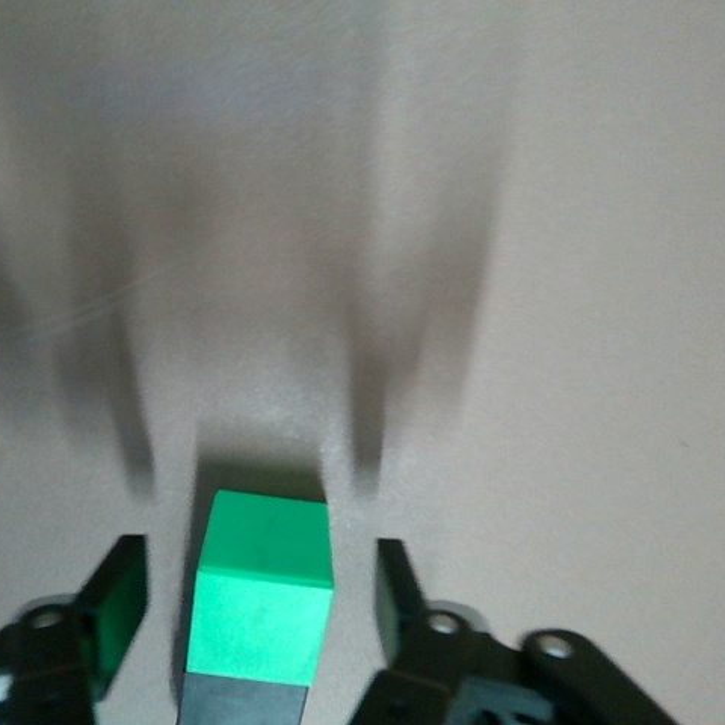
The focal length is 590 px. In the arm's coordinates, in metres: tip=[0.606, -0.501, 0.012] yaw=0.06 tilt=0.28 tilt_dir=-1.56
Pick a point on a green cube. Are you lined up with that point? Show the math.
Green cube: at (265, 580)
Going straight down, the gripper lands at: (260, 590)
Gap right in the image ≈ 0.002 m
Gap up in the image ≈ 0.016 m
Image right, in the arm's axes = (cos(yaw), sin(yaw)) = (cos(0.06), sin(0.06)) = (0.998, 0.060)
Image up, in the arm's axes = (-sin(yaw), cos(yaw)) = (-0.060, 0.998)
Move = gap right × image right + gap up × image up = 0.002 × (0.998, 0.060) + 0.016 × (-0.060, 0.998) = (0.001, 0.016) m
Target = tip + move = (0.606, -0.501) + (0.001, 0.016) = (0.607, -0.485) m
Length of the move = √(0.001² + 0.016²) = 0.016 m
Lined up (within 0.02 m)? 0.016 < 0.02, so yes
